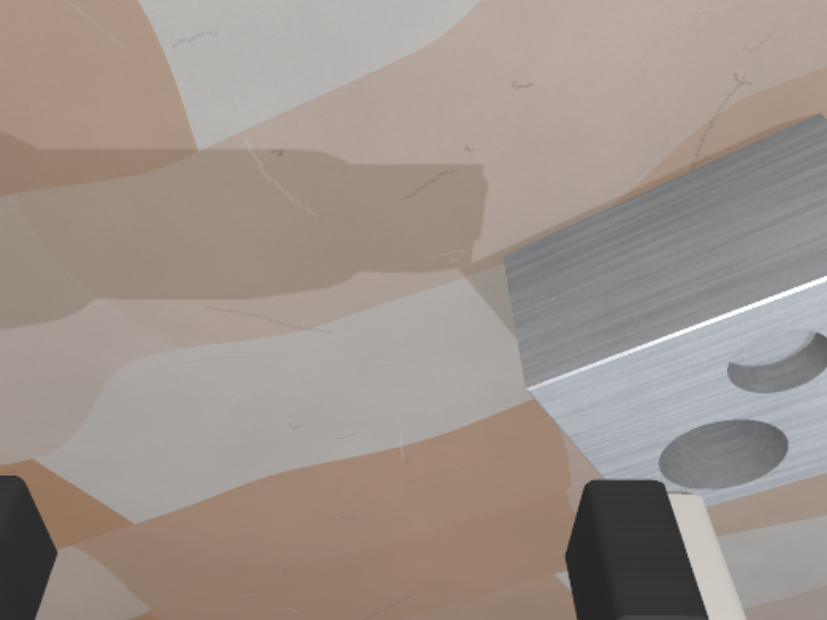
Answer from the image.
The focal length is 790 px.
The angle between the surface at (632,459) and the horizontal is 0°.
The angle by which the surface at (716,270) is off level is 90°.
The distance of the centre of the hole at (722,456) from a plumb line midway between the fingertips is 94mm.
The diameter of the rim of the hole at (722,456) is 26mm.
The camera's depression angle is 43°.
